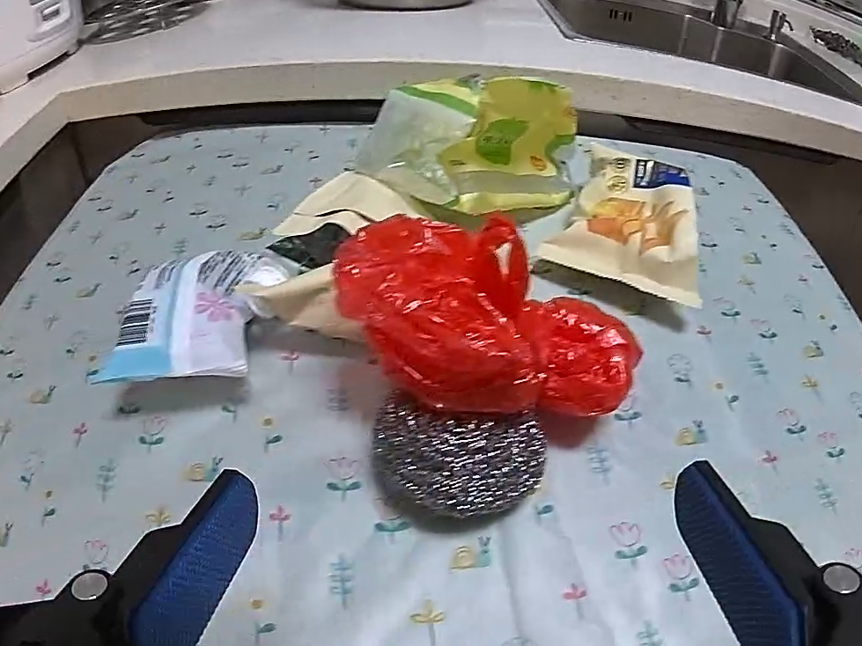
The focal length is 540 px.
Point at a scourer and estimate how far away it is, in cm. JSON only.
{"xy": [460, 463], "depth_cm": 21.3}
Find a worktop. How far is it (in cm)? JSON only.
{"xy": [283, 41], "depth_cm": 50.6}
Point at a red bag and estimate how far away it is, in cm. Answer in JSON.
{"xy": [467, 323], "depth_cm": 20.4}
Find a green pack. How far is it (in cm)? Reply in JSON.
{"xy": [495, 139], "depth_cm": 36.0}
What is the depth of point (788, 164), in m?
0.550
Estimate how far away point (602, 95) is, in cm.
48.9
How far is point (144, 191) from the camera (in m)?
0.424
